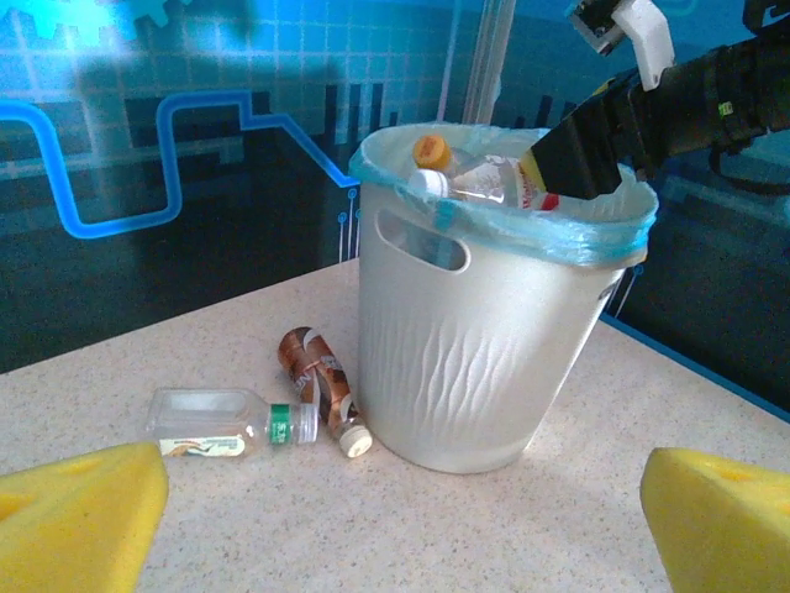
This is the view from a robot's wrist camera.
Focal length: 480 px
### Suppose I flip the picture like a mirror. Where does the bottle near (206, 423) land relative to the orange cap near (432, 153): left or right?
right

### With y measured upward from the image's bottom edge, is the y of the bottle near (206, 423) less than the y of the orange cap near (432, 153)?
yes

### Turn the photo upside down with a half-turn. Is the bottle near (206, 423) then to the right or left of the orange cap near (432, 153)?
right

